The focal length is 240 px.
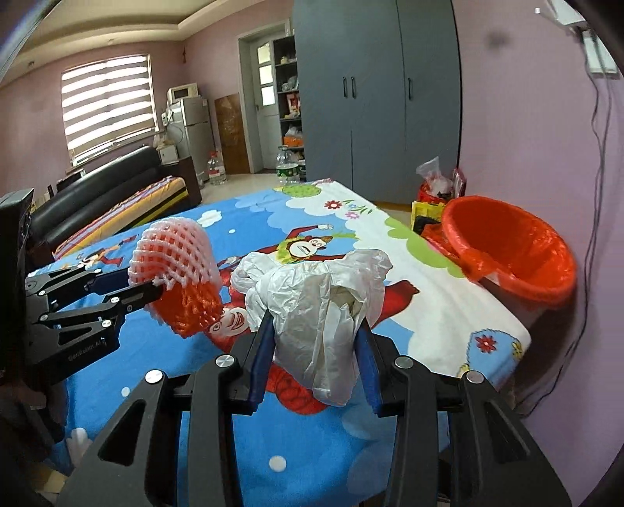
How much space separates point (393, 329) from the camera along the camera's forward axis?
0.218 m

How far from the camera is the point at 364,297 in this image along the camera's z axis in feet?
0.340

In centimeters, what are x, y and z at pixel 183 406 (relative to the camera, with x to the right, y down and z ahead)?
(-4.5, 5.1, 6.1)

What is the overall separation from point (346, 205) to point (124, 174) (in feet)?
8.488

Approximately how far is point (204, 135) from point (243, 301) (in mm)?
3538

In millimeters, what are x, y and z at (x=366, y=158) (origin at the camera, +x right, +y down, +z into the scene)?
(399, -746, 1681)

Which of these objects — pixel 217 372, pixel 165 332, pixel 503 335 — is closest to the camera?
pixel 217 372

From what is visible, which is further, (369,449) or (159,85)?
(159,85)

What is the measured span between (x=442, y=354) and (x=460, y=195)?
1396 millimetres

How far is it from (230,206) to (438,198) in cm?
130.9

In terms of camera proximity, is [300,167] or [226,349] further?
[300,167]

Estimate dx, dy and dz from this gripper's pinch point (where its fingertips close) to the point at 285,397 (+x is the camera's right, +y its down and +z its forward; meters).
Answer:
(-0.024, 0.077, 0.041)

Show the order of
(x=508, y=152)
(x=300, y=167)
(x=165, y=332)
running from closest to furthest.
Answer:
(x=165, y=332) → (x=508, y=152) → (x=300, y=167)

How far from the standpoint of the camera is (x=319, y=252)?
339 mm

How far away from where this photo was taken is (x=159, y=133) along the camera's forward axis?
260.9 centimetres

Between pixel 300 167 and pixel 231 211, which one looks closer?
pixel 231 211

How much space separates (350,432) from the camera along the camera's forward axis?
0.141m

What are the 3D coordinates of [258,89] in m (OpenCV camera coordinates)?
(-0.766, -2.320, 2.654)

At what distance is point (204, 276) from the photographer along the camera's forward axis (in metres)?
0.175

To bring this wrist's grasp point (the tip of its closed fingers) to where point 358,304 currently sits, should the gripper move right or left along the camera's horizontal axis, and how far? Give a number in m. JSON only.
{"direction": "right", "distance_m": 0.018}

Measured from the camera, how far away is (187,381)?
70 mm

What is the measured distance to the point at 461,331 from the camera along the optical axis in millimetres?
201

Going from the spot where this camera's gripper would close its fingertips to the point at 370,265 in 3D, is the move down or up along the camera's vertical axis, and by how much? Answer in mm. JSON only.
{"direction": "up", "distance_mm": 32}

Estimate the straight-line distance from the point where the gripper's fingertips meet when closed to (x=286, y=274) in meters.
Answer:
0.033

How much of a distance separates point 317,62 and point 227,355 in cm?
195.1

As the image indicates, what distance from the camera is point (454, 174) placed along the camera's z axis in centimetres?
137.5

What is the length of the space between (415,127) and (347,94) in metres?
0.540
